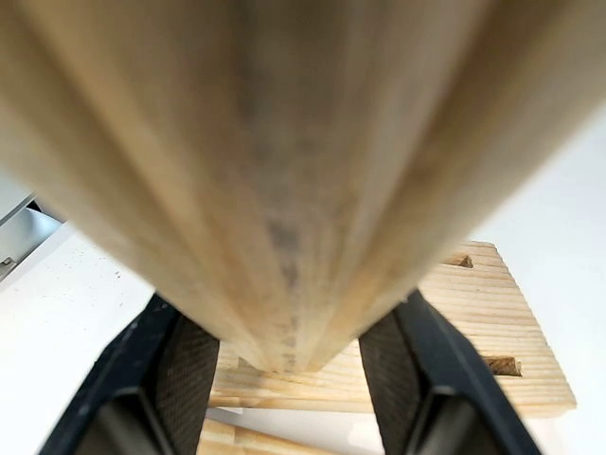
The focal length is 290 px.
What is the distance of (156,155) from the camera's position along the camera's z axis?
37 millimetres

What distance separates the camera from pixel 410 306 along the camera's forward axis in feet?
0.22

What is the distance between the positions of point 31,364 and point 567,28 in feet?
0.79

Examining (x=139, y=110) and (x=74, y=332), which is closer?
(x=139, y=110)

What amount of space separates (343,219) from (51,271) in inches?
9.43

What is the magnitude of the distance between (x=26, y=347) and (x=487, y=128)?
0.24m

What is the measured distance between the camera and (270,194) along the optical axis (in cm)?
4.1

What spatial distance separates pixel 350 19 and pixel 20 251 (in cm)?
28.0

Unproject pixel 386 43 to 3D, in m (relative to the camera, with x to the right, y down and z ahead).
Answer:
(0.009, -0.021, 0.030)

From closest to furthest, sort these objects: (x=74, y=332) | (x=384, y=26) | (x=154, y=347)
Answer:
1. (x=384, y=26)
2. (x=154, y=347)
3. (x=74, y=332)

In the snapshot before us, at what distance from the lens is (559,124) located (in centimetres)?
3.7

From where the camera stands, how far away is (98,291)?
0.19m

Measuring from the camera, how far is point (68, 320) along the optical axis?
0.587 feet

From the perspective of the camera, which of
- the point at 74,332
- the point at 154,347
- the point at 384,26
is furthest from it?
the point at 74,332

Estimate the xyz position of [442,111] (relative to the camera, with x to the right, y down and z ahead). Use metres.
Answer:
(0.018, -0.016, 0.035)

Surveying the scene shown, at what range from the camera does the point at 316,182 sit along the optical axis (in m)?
0.04

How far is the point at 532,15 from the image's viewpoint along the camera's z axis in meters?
0.03

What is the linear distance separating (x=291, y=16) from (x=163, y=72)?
0.01 metres

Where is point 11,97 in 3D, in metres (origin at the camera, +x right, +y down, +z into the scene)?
(-0.032, -0.016, 0.031)

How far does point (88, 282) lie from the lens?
0.650 feet

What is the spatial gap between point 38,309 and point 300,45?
0.23 m

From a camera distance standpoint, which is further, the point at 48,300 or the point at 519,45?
the point at 48,300

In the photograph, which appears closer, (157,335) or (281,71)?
(281,71)
